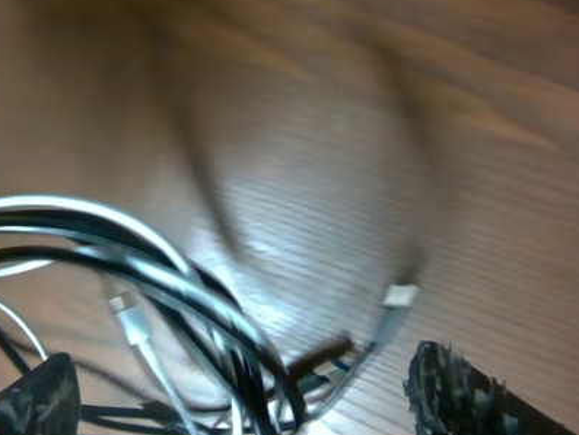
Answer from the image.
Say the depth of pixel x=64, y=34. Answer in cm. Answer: 25.1
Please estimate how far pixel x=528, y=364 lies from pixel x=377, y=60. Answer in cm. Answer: 15.5
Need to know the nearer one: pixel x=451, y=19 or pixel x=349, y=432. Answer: pixel x=451, y=19
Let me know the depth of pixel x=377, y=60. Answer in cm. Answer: 21.7
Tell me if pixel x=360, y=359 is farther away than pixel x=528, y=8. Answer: yes
